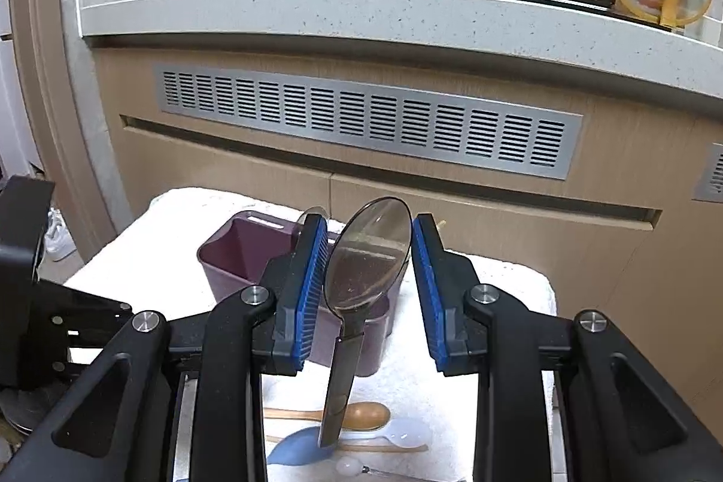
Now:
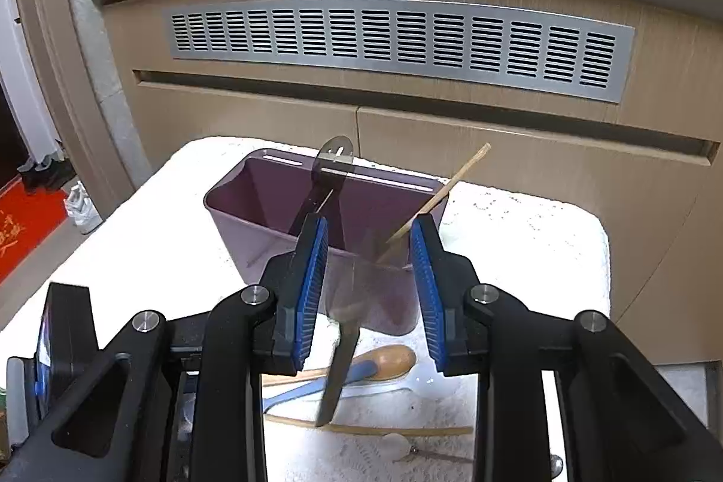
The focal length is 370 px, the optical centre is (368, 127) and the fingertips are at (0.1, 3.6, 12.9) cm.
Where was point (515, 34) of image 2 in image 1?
[475, 120]
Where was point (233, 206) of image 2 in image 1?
[222, 261]
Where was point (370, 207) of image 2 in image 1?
[347, 262]
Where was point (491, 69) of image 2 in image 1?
[451, 149]
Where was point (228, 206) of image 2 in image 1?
[218, 261]
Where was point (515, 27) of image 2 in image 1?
[475, 114]
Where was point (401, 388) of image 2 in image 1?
[377, 436]
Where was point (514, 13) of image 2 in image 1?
[475, 102]
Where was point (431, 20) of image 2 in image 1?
[401, 104]
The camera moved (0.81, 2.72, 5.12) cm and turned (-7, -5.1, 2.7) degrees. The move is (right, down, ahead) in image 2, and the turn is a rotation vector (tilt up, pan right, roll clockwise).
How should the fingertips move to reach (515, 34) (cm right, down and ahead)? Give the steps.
Match in image 1: (475, 120)
Lens distortion: too large to triangulate
Estimated depth ≈ 32.2 cm
Right of the camera ≈ 13.9 cm
Down from the camera ≈ -8.8 cm
From the fingertips = (right, down, depth) − fingertips = (13.9, -8.8, 32.2) − (0.1, 3.6, 12.9) = (13.8, -12.4, 19.3) cm
Would closing now pinch that exact spot? no
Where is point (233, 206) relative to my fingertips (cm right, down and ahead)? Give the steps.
Match in image 1: (222, 261)
Lens distortion: too large to triangulate
Estimated depth ≈ 32.0 cm
Right of the camera ≈ -12.5 cm
Down from the camera ≈ 7.3 cm
From the fingertips = (right, down, depth) − fingertips = (-12.5, 7.3, 32.0) − (0.1, 3.6, 12.9) = (-12.6, 3.7, 19.1) cm
Would closing now pinch that exact spot? no
